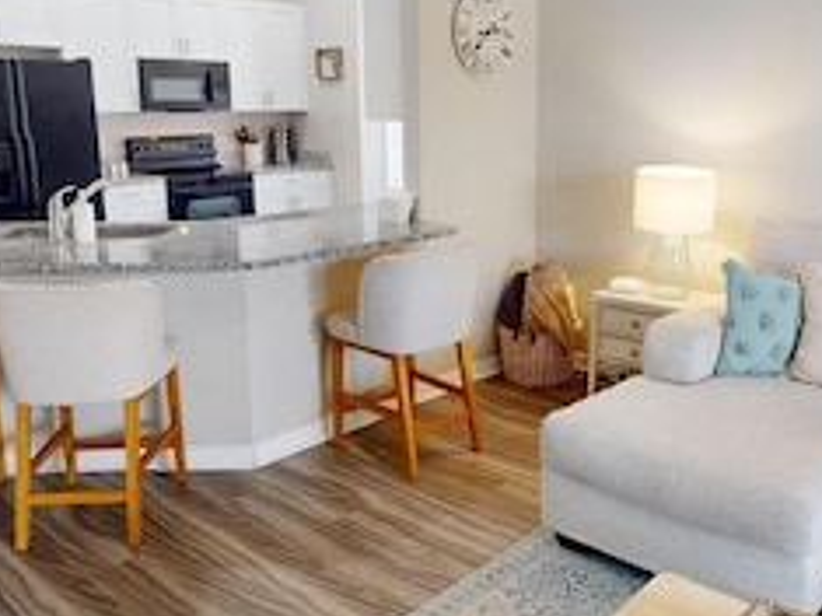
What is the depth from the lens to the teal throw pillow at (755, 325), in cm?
276.0
